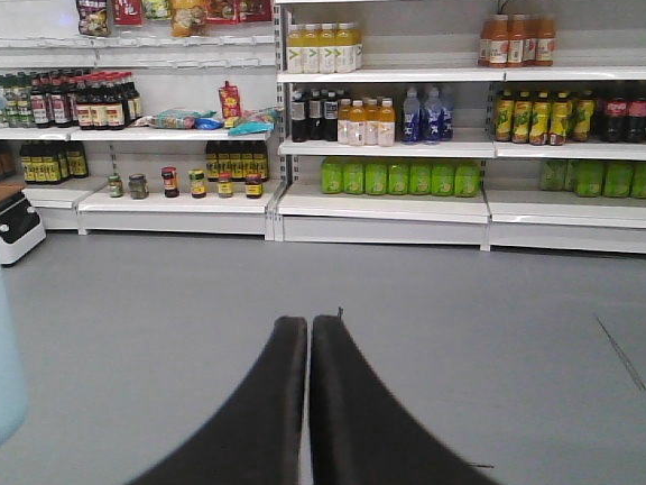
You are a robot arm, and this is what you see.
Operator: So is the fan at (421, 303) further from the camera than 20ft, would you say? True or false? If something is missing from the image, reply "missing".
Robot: missing
Operator: At which pixel can you see any shelves, and how far away, in feet? If something is missing from the image, reply "missing".
Robot: (378, 202), 8.1ft
